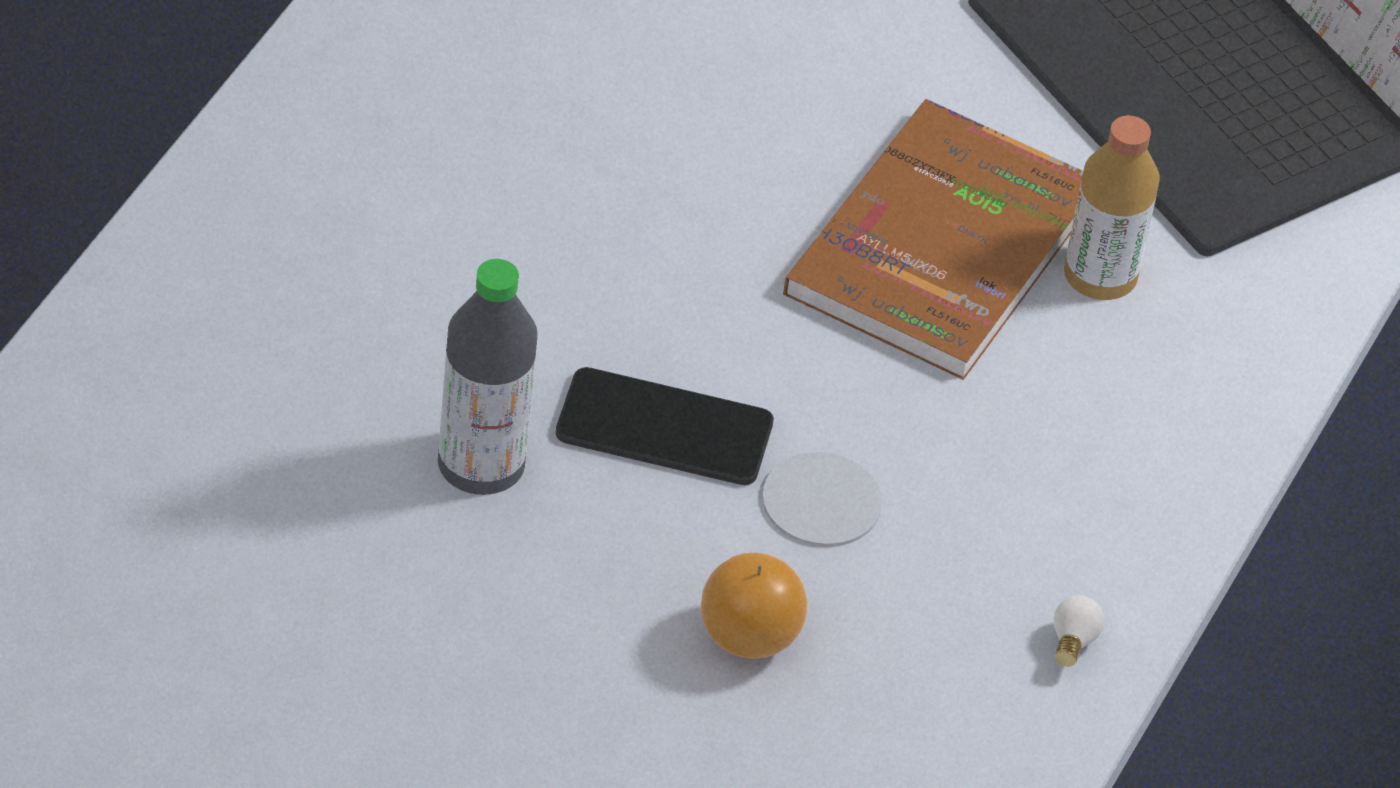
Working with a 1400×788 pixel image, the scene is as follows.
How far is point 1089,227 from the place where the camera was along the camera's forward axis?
4.132 metres

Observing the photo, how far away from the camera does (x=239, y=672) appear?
152.38 inches

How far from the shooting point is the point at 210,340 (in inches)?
160.44

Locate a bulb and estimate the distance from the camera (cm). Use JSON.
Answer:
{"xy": [1076, 627], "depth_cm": 392.6}

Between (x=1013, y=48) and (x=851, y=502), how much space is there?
1.643 feet

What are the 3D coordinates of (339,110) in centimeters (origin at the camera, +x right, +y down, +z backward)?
(-28.0, -22.1, -424.4)

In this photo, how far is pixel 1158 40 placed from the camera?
4.356 metres

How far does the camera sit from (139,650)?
3876 millimetres

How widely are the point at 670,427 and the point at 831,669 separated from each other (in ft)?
0.802

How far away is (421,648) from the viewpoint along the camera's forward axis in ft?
12.792

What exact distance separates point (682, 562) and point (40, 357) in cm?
50.6

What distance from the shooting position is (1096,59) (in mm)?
4337

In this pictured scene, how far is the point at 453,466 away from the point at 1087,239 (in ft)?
1.730

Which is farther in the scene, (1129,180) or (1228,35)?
(1228,35)

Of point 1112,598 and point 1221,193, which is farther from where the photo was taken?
point 1221,193

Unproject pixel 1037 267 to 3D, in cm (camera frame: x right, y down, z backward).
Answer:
(25.9, -9.7, -417.9)

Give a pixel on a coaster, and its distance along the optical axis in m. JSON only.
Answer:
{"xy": [822, 499], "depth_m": 4.019}

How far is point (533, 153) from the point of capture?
4232mm
